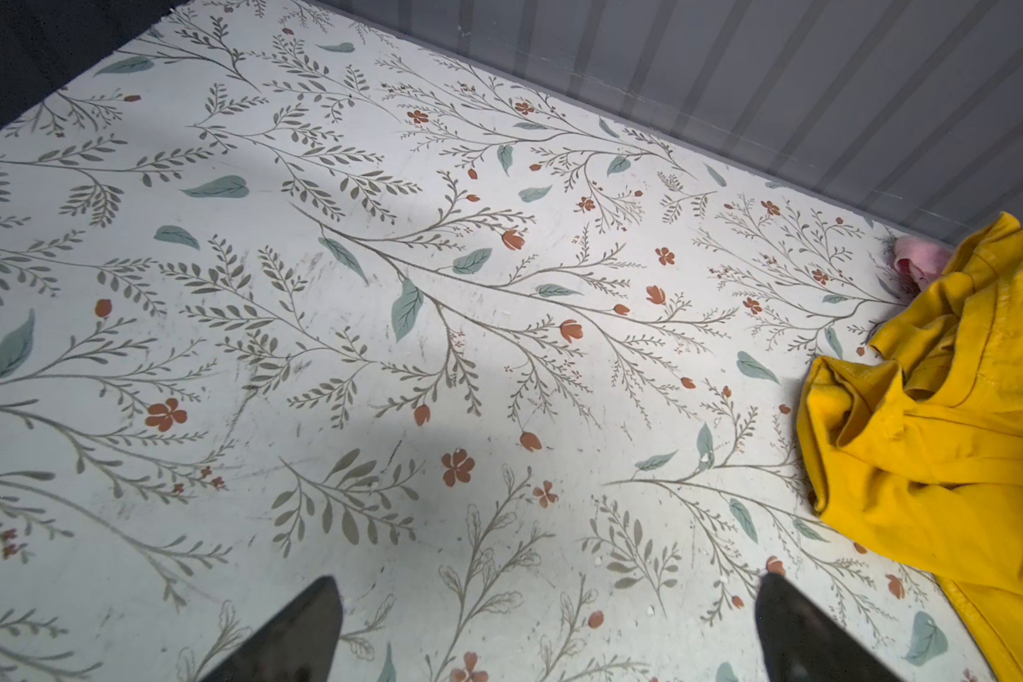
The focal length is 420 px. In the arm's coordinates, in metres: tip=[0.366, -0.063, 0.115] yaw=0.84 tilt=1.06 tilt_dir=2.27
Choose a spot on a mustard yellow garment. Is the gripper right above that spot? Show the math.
Mustard yellow garment: at (966, 444)
Going straight down, the gripper lands at: (486, 624)
Offset right in the picture ≈ 0.302 m
Offset up in the picture ≈ 0.093 m
Picture right, in the arm's axes = (cos(yaw), sin(yaw)) = (cos(0.84), sin(0.84)) = (0.667, 0.745)
Picture up, in the arm's axes = (-sin(yaw), cos(yaw)) = (-0.745, 0.667)
Move = offset right · picture right + offset up · picture up = 0.302 · (0.667, 0.745) + 0.093 · (-0.745, 0.667) = (0.132, 0.287) m
New position = tip + move = (0.366, -0.063) + (0.132, 0.287) = (0.498, 0.224) m
Distance to move = √(0.132² + 0.287²) = 0.316 m
Lined up (within 0.02 m)? 0.316 ≥ 0.02, so no
